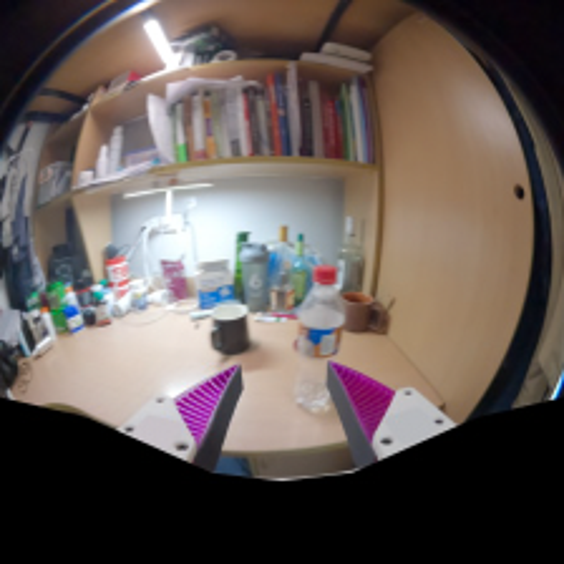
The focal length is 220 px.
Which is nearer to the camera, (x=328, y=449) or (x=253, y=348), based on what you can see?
(x=328, y=449)

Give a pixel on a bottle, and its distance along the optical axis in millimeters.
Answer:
[318, 331], 284 millimeters

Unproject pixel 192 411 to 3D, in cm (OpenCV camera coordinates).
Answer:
(-4.4, 6.3, 8.6)

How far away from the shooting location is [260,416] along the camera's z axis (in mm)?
327

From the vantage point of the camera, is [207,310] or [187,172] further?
[207,310]

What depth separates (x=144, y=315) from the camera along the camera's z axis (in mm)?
653

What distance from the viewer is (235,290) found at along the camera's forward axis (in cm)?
79.2

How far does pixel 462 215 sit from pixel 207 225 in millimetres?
909

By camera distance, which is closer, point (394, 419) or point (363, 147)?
point (394, 419)

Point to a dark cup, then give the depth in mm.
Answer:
[230,328], 487 mm

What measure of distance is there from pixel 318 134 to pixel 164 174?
1.484 feet

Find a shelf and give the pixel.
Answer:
(240, 169)

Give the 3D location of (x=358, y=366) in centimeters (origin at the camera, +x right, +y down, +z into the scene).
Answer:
(17.6, 20.0, 46.5)

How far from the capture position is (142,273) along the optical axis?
2.877 ft

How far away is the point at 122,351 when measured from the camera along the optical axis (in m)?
0.447

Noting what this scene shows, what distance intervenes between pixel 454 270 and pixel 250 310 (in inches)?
23.98

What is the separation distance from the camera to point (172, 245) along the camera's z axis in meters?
0.901

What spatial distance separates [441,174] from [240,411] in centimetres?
60.0

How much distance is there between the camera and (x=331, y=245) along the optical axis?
1.006m

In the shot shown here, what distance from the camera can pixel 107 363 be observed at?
38.3 centimetres

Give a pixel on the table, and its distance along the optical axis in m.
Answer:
(127, 378), 0.357 m
